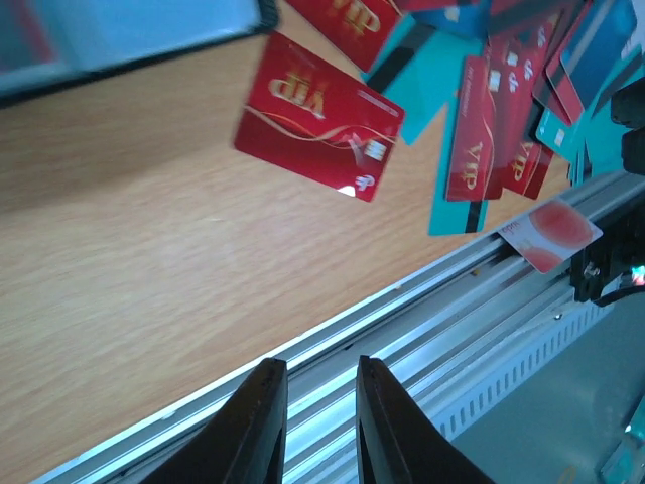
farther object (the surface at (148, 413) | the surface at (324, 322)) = The surface at (324, 322).
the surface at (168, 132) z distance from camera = 158 millimeters.
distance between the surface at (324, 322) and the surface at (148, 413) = 101 millimeters.
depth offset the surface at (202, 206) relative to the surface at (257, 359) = -38 millimeters.
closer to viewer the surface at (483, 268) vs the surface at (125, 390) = The surface at (125, 390).
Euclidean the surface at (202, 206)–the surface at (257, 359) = 90 millimeters.
